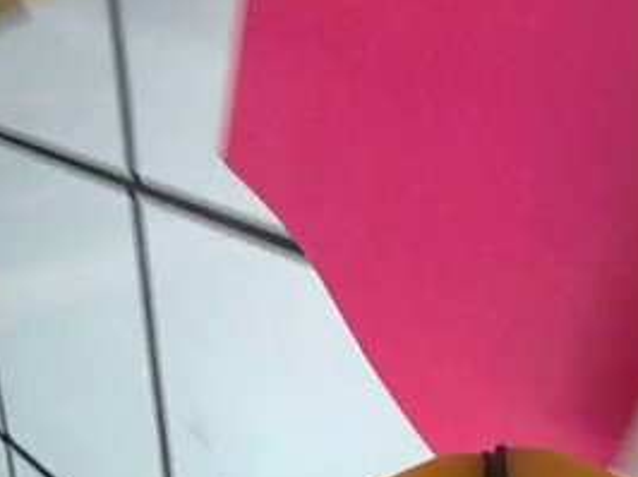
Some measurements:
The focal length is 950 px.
Question: what's the real distance point [130, 29] to point [97, 272]
Answer in centimeters. No need to be exact.
Answer: 6 centimeters

Question: what depth is point [291, 121] at
Answer in centimeters. No need to be exact.
Answer: 15 centimeters

Question: Point [154, 444] is how far from the camera? Answer in centimeters. No need to be exact.
Answer: 23 centimeters

Question: Looking at this photo, what's the depth of point [106, 166]? Answer in centimeters. No need to be exact.
Answer: 21 centimeters

Question: Point [130, 29] is how far from the camera? Answer in centimeters. No need to be exact.
Answer: 19 centimeters

